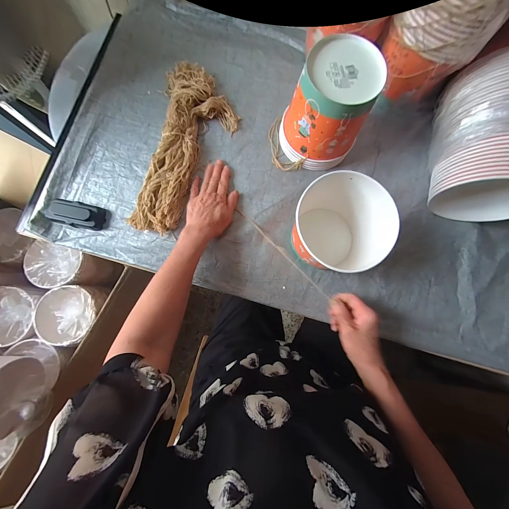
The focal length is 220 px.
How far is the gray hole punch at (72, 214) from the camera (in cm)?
47.0
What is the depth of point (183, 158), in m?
0.47
